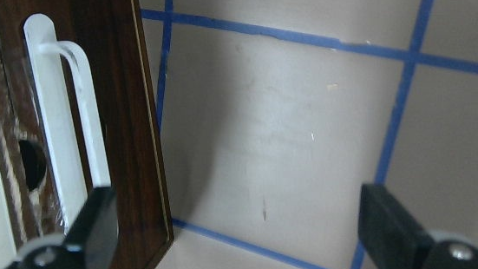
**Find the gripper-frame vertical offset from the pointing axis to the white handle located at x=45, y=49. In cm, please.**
up by 4.2 cm

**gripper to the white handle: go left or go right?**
left

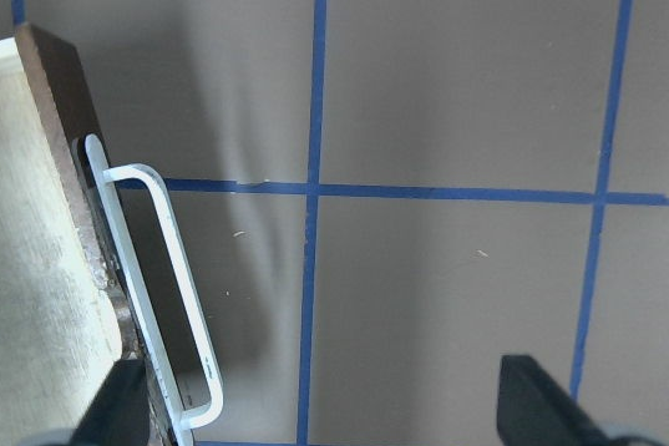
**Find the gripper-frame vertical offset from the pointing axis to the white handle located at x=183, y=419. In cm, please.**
down by 12.5 cm

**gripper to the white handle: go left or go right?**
left

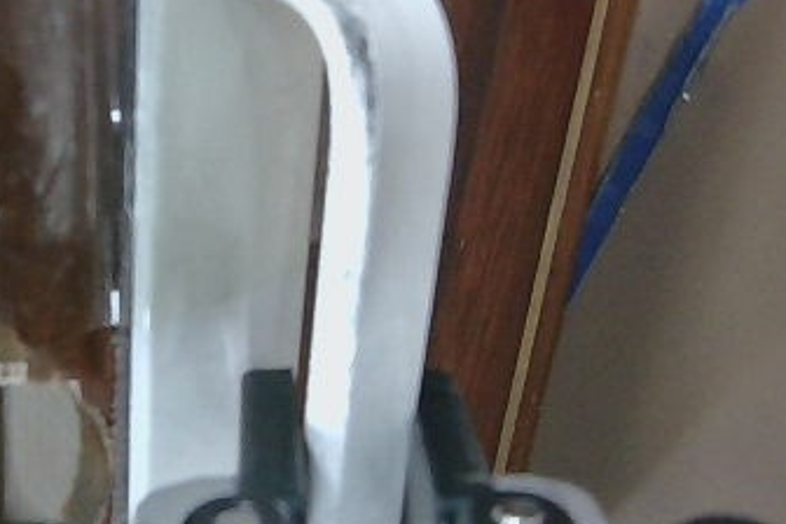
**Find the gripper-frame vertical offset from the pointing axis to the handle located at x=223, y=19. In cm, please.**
up by 6.0 cm

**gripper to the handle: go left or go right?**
left

